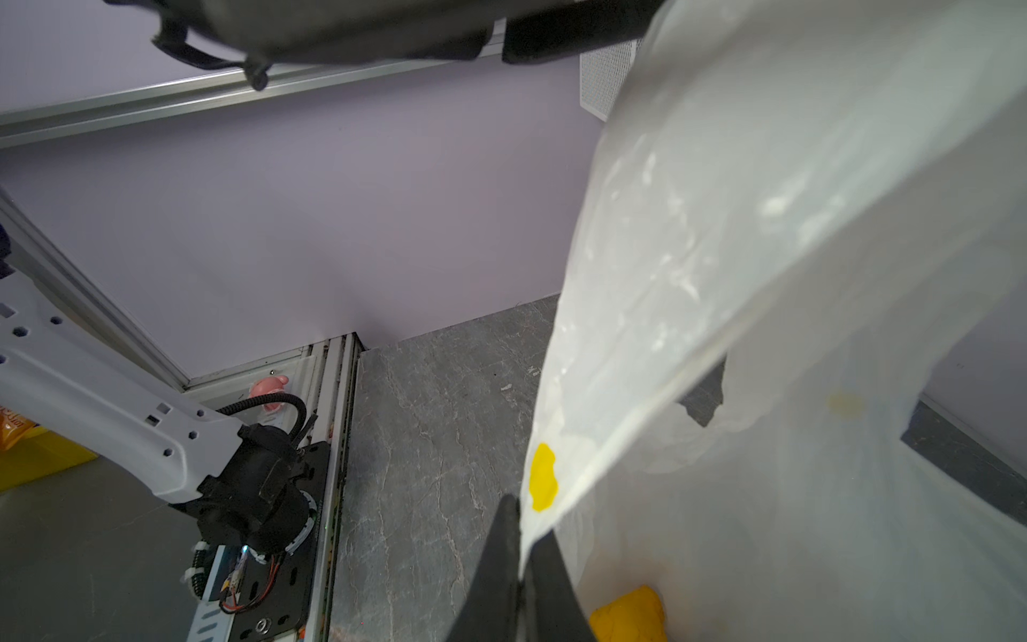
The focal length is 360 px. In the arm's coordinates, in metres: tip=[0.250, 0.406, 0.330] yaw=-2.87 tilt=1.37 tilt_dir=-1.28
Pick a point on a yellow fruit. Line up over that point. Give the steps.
Yellow fruit: pixel (627, 616)
Where the gripper would land: below the picture
Error right in the picture ≈ 0.058 m
Error up in the picture ≈ 0.045 m
Picture right, in the arm's axes = (cos(yaw), sin(yaw)) = (cos(-2.87), sin(-2.87)) = (-0.963, -0.268)
Picture up, in the arm's axes = (-sin(yaw), cos(yaw)) = (0.268, -0.963)
Move = error right × picture right + error up × picture up = 0.058 × (-0.963, -0.268) + 0.045 × (0.268, -0.963) = (-0.044, -0.059) m
Target = tip + move = (0.250, 0.406) + (-0.044, -0.059) = (0.206, 0.347) m
Distance to move = √((-0.044)² + (-0.059)²) = 0.074 m
Lined up before the move (within 0.02 m)? 0.074 ≥ 0.02, so no
